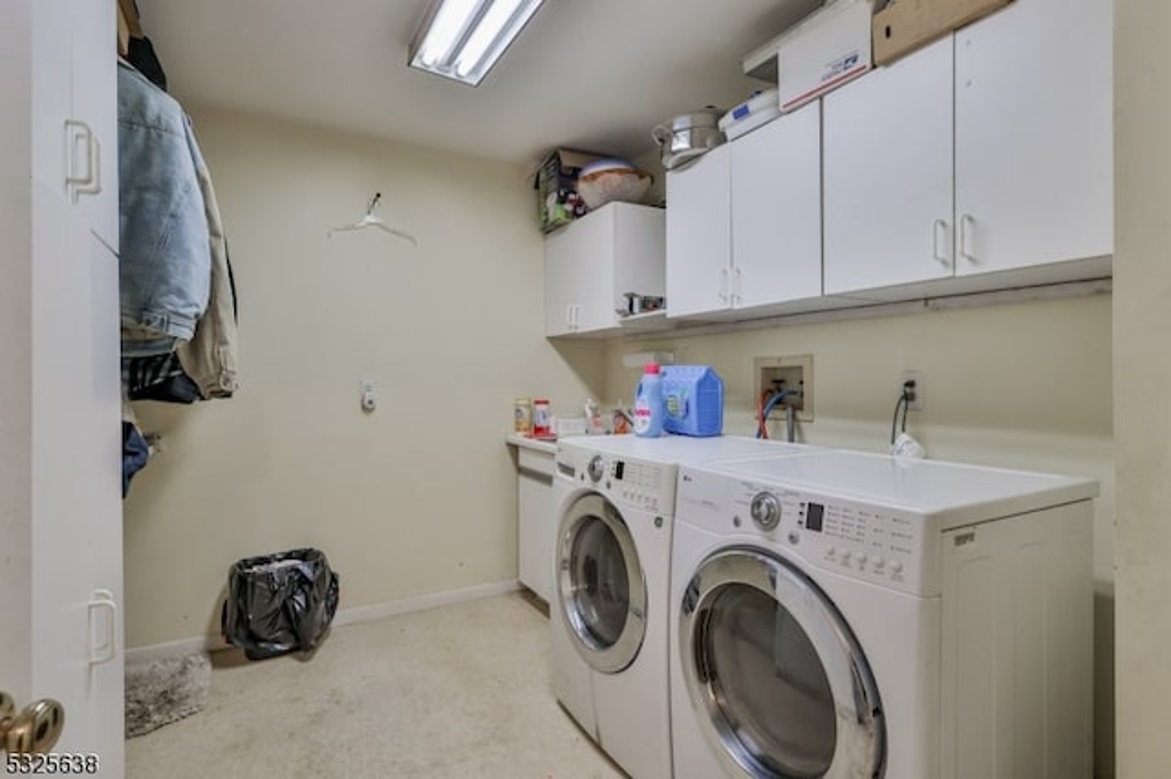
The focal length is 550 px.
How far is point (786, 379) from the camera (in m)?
2.161
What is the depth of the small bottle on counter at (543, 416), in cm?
300.4
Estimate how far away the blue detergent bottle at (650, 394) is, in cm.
215.6
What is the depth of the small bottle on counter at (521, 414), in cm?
306.6
